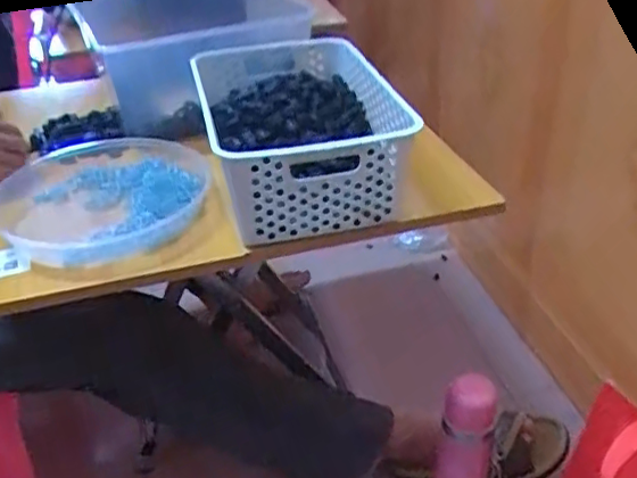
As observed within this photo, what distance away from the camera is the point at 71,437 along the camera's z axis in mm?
910

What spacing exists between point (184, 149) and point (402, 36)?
61.5cm

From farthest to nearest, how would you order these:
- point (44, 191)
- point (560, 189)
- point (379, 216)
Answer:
point (560, 189) > point (44, 191) > point (379, 216)

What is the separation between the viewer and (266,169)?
59.3cm

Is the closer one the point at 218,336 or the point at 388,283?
the point at 218,336

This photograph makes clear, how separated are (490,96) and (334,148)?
2.091ft

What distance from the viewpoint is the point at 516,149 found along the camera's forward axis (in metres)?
1.12

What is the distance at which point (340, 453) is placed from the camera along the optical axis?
38.22 inches

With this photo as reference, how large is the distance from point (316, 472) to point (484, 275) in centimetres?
56.3

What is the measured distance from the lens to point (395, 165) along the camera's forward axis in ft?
2.10

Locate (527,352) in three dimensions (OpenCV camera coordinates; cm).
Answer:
(39.7, 21.5, 126.7)

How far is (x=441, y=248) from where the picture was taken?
1495 millimetres

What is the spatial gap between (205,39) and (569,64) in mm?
473

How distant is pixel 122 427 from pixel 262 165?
0.51 meters

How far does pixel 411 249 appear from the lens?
4.642ft

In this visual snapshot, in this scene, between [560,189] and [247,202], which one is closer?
[247,202]

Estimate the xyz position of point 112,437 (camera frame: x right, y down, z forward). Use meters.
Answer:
(-0.286, 0.275, 0.923)

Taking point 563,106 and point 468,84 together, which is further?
point 468,84

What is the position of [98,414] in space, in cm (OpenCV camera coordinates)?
(-29.8, 23.8, 90.1)

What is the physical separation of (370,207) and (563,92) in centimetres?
40.7

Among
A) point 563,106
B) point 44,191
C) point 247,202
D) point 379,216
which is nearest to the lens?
point 247,202

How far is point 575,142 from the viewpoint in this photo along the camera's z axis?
0.93 meters

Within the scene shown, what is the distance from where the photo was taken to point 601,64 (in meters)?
0.81
